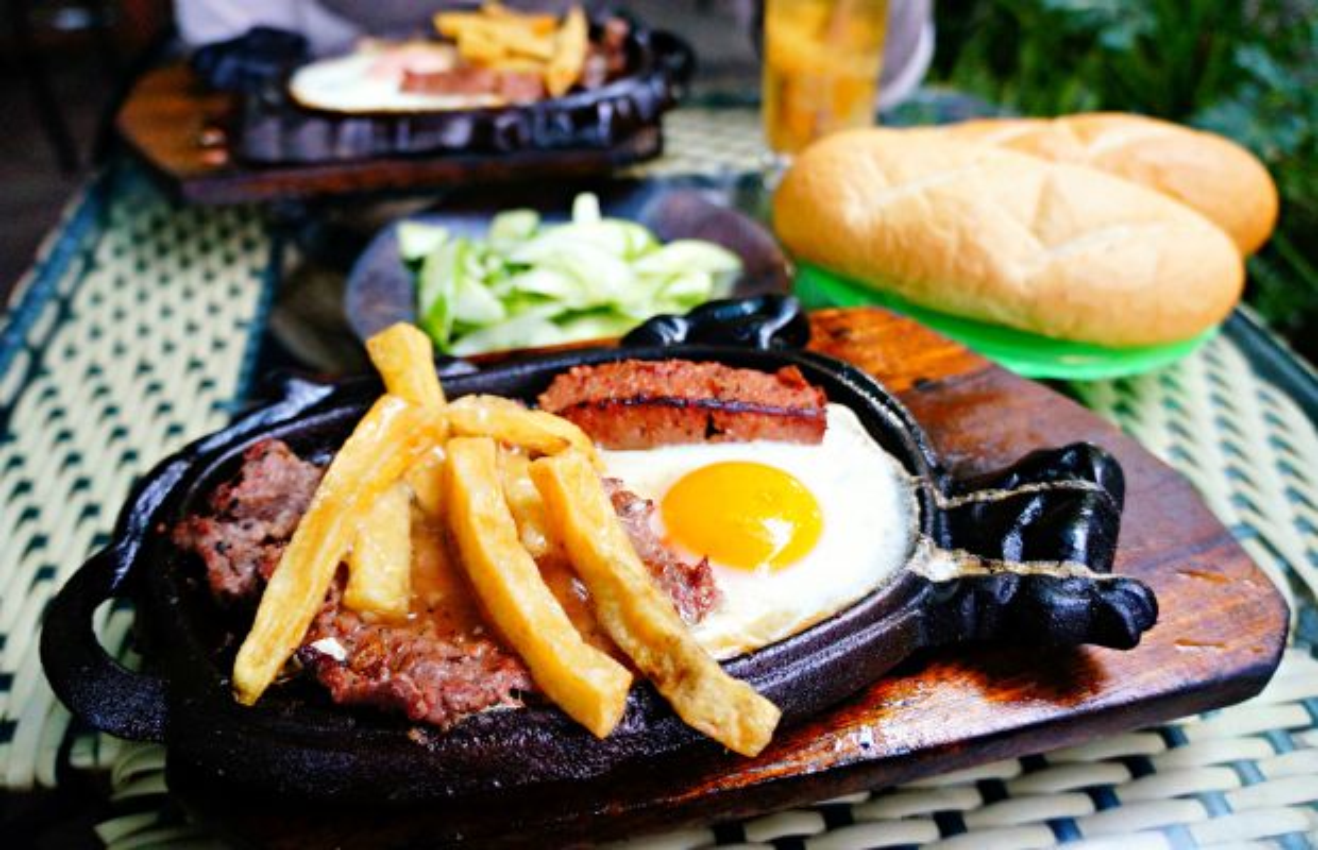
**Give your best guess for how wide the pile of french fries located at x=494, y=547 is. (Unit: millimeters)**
126 mm

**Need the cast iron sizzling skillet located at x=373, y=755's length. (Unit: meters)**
0.265 m

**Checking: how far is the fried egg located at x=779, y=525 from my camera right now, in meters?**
0.388 m

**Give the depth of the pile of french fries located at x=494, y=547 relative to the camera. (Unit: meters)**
0.363 m

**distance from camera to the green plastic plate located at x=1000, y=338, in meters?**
0.565 m

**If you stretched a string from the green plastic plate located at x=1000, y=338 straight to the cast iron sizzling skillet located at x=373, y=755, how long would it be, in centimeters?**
31.3 cm

